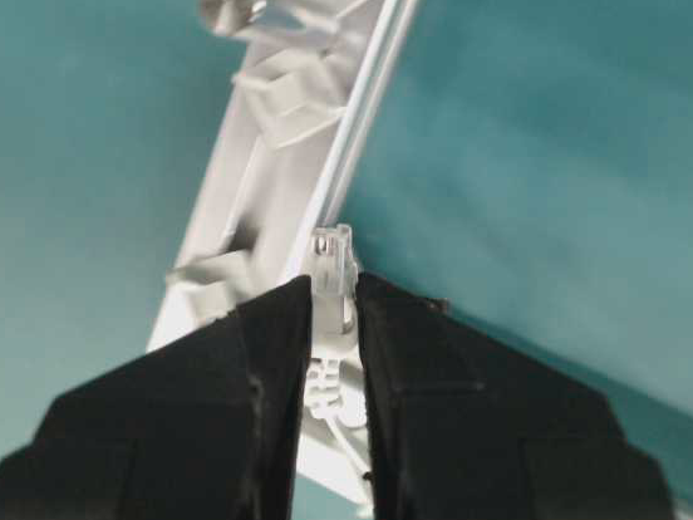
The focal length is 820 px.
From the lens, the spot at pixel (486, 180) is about 21.5 cm away.
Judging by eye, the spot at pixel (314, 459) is 20.8 cm from the camera.
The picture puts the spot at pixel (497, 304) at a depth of 21.9 cm.
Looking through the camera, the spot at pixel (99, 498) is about 7.0 cm away.
